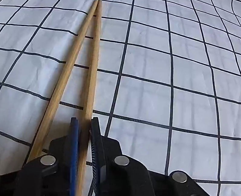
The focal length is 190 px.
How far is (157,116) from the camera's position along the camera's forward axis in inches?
5.56

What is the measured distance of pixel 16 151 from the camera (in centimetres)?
10.8

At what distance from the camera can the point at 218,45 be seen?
0.203 m

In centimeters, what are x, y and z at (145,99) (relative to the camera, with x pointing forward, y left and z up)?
(14.7, -2.0, -0.1)

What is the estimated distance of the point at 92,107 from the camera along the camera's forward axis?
0.449 ft

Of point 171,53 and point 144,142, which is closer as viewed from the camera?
point 144,142

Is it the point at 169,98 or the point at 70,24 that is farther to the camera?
the point at 70,24

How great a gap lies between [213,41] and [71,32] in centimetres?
17.1

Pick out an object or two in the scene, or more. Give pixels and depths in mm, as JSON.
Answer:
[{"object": "white grid-checked cloth", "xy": [187, 62], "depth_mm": 177}]

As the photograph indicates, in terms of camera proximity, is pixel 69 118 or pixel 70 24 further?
pixel 70 24

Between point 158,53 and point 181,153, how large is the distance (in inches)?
3.81

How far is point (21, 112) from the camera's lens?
12.3 cm

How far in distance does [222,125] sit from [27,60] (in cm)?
18.4

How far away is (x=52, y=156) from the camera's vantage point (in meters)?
0.077

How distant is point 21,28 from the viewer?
17.0 centimetres

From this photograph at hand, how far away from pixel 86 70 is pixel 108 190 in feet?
0.347

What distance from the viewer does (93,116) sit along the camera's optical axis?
133 mm

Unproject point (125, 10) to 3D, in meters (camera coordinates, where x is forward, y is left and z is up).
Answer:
(0.209, -0.009, 0.105)
